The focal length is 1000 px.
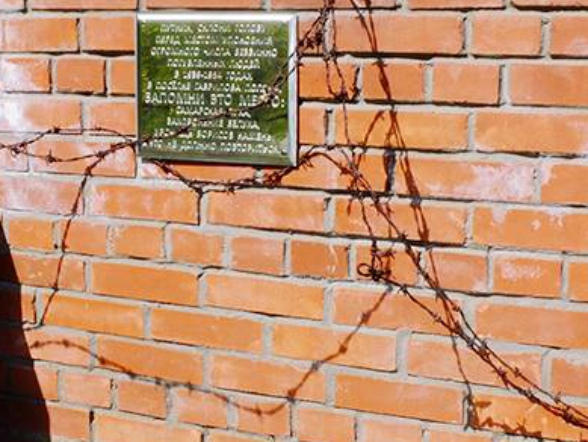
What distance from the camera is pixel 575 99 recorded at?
91.8 inches

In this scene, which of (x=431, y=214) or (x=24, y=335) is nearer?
(x=431, y=214)

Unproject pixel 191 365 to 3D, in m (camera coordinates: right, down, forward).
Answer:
(-0.29, 0.40, 2.84)

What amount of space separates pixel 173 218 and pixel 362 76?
671 millimetres

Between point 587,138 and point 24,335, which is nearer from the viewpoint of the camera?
point 587,138

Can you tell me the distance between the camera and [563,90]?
7.66 ft

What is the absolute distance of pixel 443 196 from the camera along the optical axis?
98.2 inches

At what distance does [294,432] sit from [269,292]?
39 centimetres

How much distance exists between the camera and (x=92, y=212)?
2853 mm

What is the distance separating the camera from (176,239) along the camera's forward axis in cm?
277

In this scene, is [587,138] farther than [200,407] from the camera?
No

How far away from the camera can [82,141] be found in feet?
9.30

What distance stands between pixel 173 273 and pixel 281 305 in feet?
1.07

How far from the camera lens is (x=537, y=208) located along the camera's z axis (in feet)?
7.91

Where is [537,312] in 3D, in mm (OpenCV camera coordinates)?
(581, 214, 2474)

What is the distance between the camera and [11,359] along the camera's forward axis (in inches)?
120

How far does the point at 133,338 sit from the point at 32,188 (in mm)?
531

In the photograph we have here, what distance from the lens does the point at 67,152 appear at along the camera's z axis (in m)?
2.86

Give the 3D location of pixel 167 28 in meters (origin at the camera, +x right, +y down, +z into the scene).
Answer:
(-0.35, -0.52, 2.66)

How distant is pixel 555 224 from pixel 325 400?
77 centimetres

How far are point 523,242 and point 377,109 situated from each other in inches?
18.8
